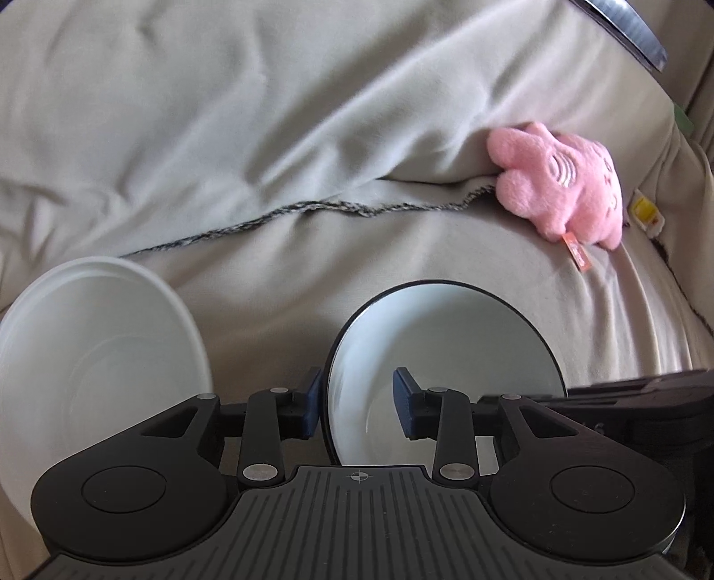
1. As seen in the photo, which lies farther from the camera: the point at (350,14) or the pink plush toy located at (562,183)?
the pink plush toy located at (562,183)
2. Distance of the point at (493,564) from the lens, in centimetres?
3.6 cm
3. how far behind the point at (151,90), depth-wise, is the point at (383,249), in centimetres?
10.4 cm
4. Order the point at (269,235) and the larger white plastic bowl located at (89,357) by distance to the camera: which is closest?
the larger white plastic bowl located at (89,357)
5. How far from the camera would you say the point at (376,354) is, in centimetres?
17.4 cm
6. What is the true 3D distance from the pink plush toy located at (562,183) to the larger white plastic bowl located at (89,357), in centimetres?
46.9 cm
